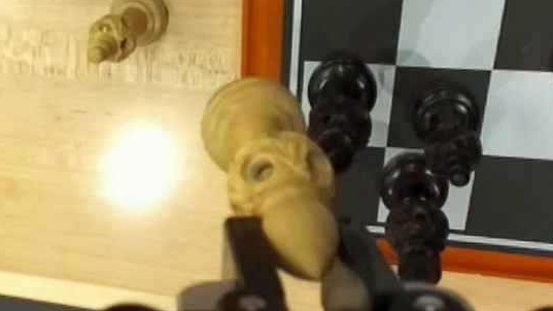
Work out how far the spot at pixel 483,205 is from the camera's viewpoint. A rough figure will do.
Around 370 mm.
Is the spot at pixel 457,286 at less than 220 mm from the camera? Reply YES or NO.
NO
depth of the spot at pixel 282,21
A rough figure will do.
348 mm, roughly.
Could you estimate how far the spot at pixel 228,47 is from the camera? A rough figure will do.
I'd say 374 mm.
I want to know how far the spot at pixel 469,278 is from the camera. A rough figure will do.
It's 405 mm away.
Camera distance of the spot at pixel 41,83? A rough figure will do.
About 396 mm from the camera.
